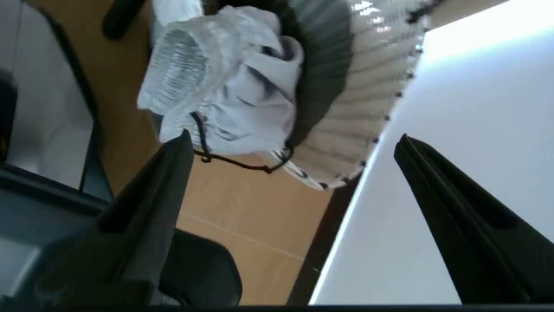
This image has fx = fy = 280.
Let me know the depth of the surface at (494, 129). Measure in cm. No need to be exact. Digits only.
56
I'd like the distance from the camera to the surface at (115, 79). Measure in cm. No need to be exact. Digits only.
59
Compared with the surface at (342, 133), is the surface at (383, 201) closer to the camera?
No
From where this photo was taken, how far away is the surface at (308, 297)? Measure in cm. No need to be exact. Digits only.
72
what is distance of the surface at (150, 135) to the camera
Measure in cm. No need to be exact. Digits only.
63
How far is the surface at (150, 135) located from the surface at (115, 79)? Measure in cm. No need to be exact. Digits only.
14
